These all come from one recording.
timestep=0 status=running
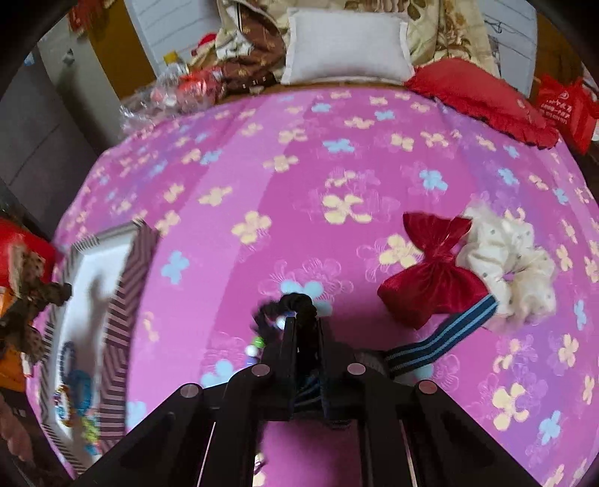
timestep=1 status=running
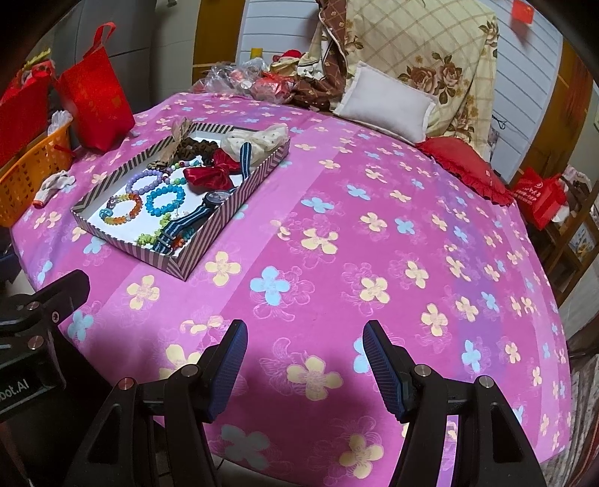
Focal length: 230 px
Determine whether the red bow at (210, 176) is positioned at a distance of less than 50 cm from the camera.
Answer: Yes.
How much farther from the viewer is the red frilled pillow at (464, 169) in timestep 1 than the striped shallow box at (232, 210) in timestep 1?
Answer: ~31.4 cm.
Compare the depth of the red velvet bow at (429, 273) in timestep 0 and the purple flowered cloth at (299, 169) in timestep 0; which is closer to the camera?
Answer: The red velvet bow.
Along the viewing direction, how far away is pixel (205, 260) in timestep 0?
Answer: ~22.0 cm.
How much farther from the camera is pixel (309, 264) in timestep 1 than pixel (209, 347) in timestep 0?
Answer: 7.7 cm.
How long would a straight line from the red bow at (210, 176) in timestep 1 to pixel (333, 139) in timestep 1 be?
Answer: ~37.5 cm.
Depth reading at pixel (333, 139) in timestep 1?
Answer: ~52.6 cm.
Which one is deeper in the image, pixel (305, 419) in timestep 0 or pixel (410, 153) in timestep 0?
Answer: Pixel (410, 153) in timestep 0.
